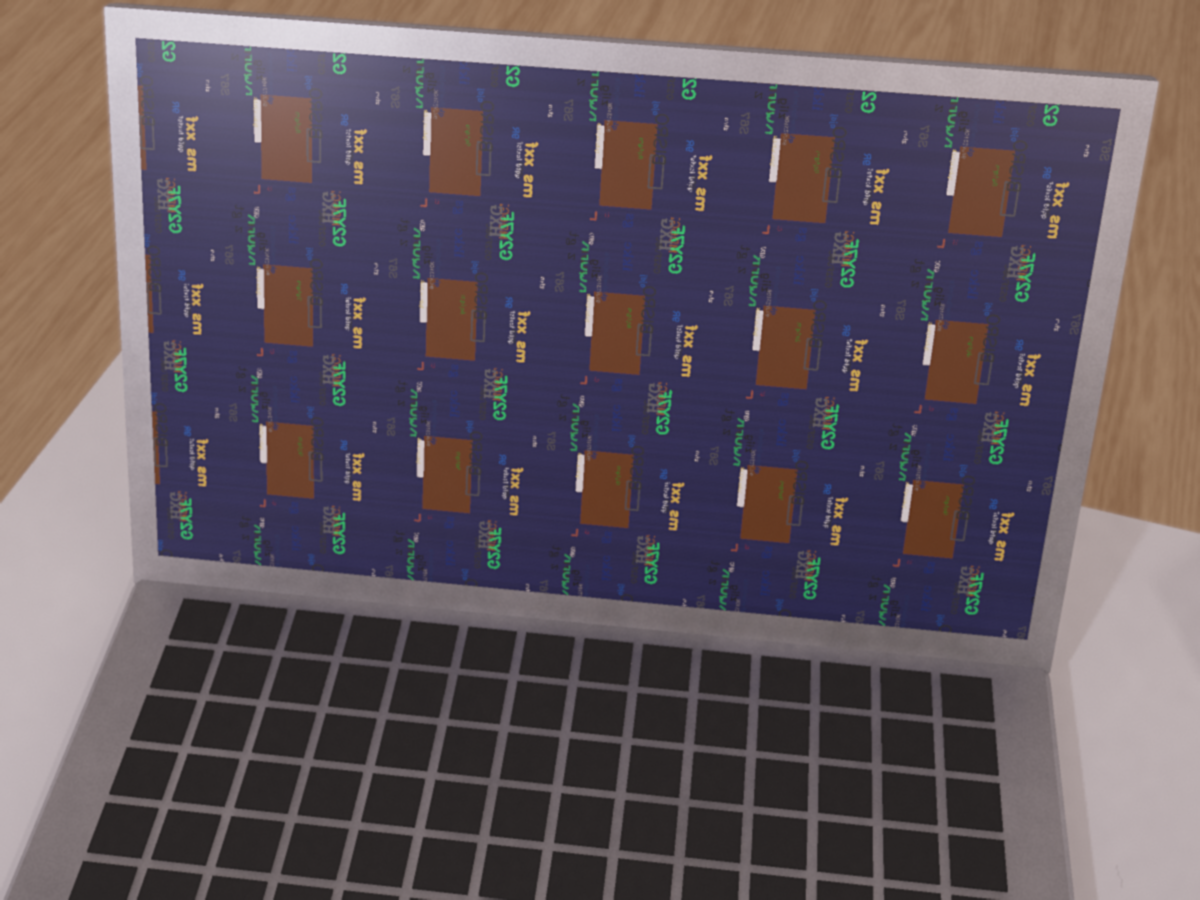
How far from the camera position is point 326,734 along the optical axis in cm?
45.9

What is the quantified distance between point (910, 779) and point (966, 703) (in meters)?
0.035

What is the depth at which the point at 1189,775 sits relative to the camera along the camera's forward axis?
0.467 meters

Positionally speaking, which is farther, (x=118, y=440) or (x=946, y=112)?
(x=118, y=440)

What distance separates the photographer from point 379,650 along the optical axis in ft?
1.576

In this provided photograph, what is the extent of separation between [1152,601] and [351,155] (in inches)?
12.01

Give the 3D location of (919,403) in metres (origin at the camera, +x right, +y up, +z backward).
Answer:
(0.097, 0.014, -0.454)

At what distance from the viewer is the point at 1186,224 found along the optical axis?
2174mm

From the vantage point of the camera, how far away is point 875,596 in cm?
47.6

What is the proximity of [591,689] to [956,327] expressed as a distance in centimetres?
15.8

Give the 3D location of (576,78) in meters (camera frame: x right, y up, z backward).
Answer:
(-0.007, 0.107, -0.431)

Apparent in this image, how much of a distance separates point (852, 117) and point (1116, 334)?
1.701m

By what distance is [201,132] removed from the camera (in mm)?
447

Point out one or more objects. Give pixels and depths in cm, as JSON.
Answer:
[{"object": "laptop", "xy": [590, 466], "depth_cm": 47.1}]

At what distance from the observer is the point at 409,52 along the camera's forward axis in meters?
0.434

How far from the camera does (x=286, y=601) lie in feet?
1.623

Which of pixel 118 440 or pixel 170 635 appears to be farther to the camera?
pixel 118 440

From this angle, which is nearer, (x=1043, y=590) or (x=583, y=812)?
(x=583, y=812)
